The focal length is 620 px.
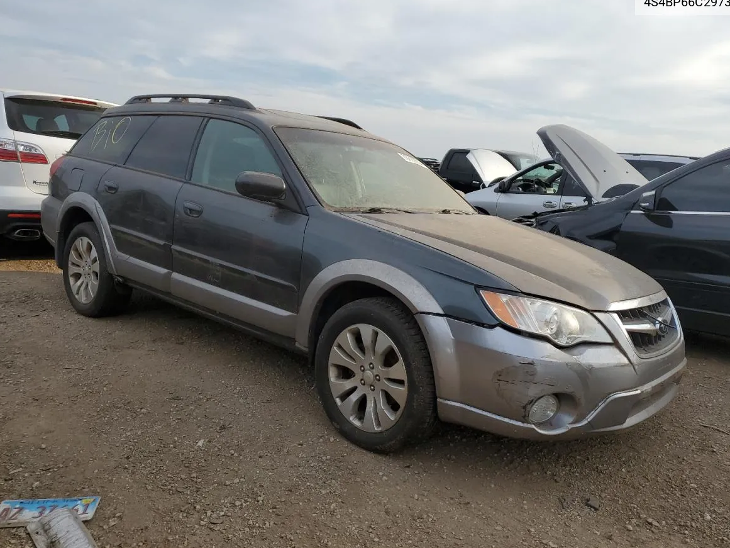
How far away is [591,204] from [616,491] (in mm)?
3197

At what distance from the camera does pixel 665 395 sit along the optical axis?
114 inches

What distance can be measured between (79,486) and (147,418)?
0.66 metres

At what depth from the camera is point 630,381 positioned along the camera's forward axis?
8.48 feet

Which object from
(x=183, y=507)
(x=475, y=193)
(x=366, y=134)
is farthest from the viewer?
(x=475, y=193)

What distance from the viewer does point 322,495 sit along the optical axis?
2.51 m

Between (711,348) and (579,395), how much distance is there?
9.99ft

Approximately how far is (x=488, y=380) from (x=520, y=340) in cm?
21

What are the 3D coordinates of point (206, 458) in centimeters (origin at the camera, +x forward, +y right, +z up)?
(275, -71, -82)

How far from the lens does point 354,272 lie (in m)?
2.92

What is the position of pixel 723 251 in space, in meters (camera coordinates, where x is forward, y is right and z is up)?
(4.27, 2.52, 0.15)

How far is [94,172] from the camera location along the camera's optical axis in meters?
4.64

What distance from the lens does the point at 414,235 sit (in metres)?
2.97

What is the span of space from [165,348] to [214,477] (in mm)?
1735

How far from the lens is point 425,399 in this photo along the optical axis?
264 centimetres

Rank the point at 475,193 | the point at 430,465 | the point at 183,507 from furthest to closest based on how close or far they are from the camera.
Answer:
the point at 475,193
the point at 430,465
the point at 183,507

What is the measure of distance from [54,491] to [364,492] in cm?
122

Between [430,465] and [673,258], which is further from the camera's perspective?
[673,258]

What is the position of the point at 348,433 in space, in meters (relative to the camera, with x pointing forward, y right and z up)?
(2.93, -0.08, -0.76)

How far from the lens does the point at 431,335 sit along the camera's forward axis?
2.61 m

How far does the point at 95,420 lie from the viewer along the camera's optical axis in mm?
3044

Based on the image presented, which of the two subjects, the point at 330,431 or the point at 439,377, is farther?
the point at 330,431

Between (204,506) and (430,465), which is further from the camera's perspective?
(430,465)
